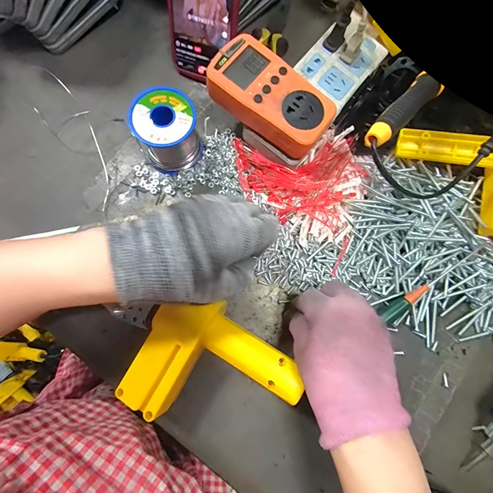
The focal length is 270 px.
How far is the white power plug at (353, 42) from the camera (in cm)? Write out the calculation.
Opposite edges: (366, 21), (345, 63)
Physical size: about 5.3 cm
Size in pixels = sqrt((366 - 345)^2 + (63 - 21)^2) = 47 px
Depth = focal length * physical size / size in pixels = 270 * 5.3 / 47 = 30.4 cm
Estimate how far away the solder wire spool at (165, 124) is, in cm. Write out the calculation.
Opposite edges: (165, 86), (165, 172)
Physical size: about 9.6 cm
Size in pixels = 172 - 86 = 86 px
Depth = focal length * physical size / size in pixels = 270 * 9.6 / 86 = 30.1 cm
